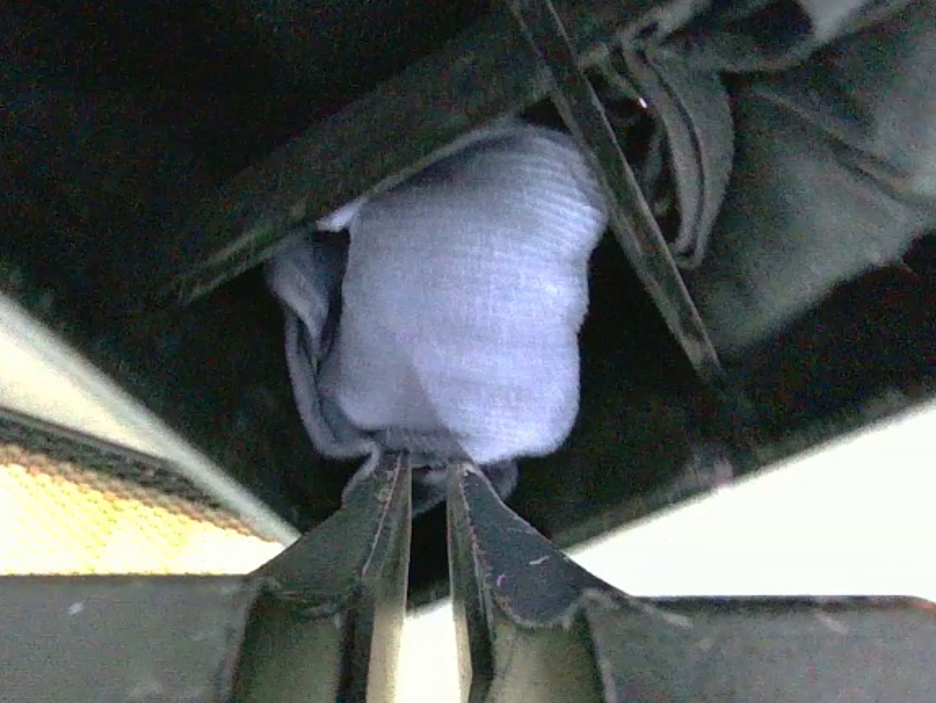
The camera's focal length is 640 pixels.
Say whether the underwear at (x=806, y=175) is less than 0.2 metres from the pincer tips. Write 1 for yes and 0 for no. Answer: 1
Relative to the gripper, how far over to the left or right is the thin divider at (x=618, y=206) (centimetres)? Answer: Around 3.3 centimetres to the right.
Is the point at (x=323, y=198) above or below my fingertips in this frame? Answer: The point at (x=323, y=198) appears above the fingertips in the frame.
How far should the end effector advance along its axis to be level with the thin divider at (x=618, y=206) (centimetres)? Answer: About 1.3 centimetres, forward only.
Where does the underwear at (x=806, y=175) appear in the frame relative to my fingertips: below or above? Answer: In the frame, the underwear at (x=806, y=175) is above the fingertips.
